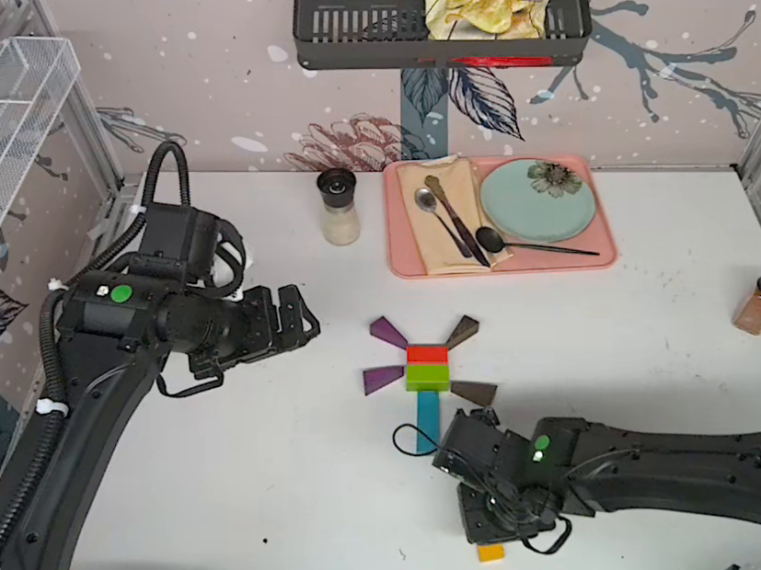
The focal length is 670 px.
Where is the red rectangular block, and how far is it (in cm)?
(415, 355), 96.6 cm
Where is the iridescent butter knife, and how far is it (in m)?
(478, 254), 1.106 m
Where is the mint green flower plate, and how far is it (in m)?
(521, 200), 1.174 m
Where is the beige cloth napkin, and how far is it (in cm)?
(439, 252), 110.6 cm
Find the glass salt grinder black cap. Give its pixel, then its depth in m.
(341, 227), 1.106 m
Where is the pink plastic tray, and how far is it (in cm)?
(467, 216), 115.3 cm
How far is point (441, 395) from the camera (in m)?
0.948
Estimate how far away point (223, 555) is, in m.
0.858
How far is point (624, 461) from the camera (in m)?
0.552
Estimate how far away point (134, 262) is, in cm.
57.0
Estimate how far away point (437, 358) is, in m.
0.971
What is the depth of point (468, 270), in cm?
107.1
